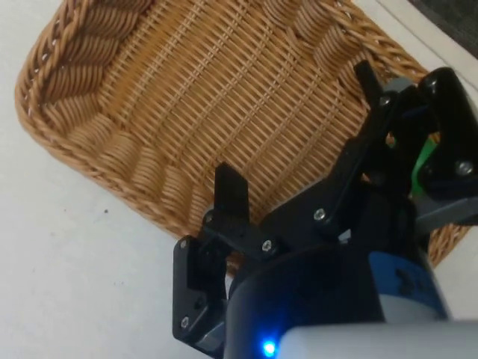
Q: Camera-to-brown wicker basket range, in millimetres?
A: 337mm
